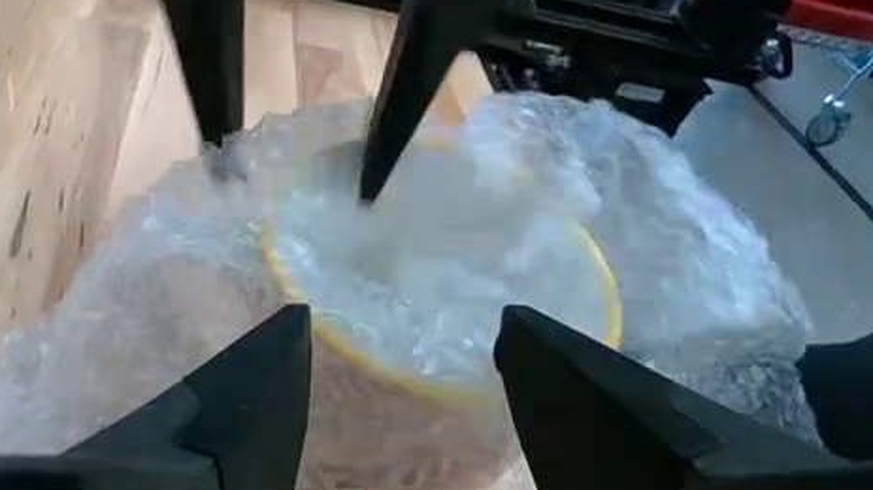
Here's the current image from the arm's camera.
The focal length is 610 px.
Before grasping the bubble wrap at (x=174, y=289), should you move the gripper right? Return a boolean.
False
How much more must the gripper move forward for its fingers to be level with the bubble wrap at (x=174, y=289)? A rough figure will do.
30 millimetres
